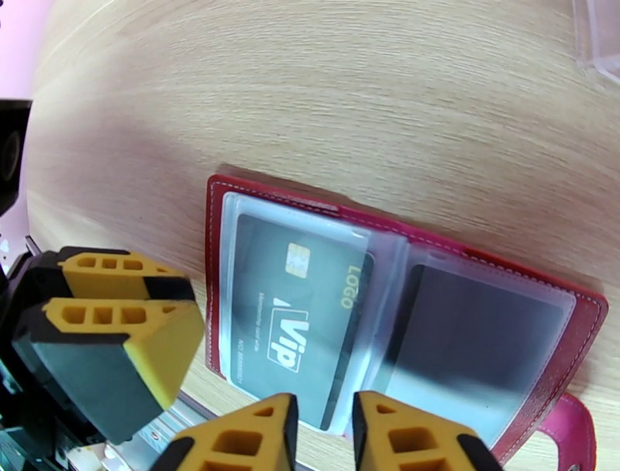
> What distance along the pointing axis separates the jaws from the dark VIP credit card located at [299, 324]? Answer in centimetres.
3.5 cm.
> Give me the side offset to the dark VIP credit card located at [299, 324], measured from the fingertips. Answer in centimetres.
Left 1.1 cm.
